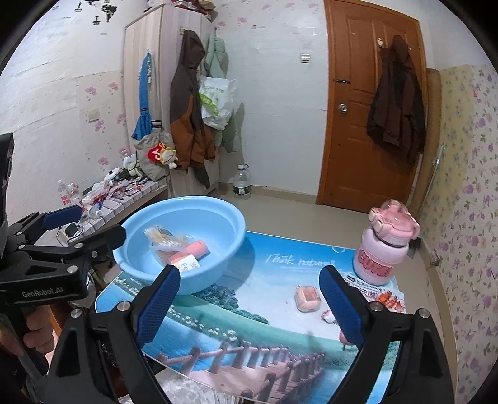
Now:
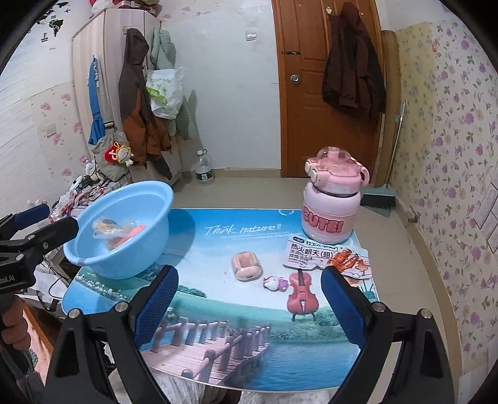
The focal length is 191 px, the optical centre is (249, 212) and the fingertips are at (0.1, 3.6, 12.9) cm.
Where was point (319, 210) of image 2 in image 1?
[375, 256]
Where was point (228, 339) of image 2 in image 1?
[288, 363]
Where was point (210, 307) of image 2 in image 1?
[272, 334]
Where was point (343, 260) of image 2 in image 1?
[385, 301]
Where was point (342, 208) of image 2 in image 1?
[394, 256]
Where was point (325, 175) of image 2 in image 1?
[388, 227]
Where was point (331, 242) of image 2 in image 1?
[377, 283]
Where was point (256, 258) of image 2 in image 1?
[318, 293]
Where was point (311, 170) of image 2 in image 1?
[375, 220]
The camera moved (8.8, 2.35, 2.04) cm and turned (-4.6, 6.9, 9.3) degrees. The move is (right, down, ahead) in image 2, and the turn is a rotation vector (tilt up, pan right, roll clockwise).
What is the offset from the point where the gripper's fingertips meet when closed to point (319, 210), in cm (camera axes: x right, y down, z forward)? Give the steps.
In image 1: (375, 256)
Lens distortion: too large to triangulate
Depth by eye ≈ 29.2 cm
Right of the camera ≈ 11.2 cm
Down from the camera ≈ -0.3 cm
From the fingertips = (right, down, depth) - fingertips = (11.2, -0.3, 29.2) - (0.1, 3.6, 12.9) = (11.1, -3.9, 16.3) cm
Between the fingers? no
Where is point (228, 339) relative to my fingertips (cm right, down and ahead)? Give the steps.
In image 1: (288, 363)
Lens distortion: too large to triangulate
Depth by eye ≈ 20.1 cm
Right of the camera ≈ -2.6 cm
Down from the camera ≈ 16.0 cm
From the fingertips = (right, down, depth) - fingertips = (-2.6, 16.0, 20.1) - (0.1, 3.6, 12.9) = (-2.7, 12.4, 7.2) cm
Between the fingers? no
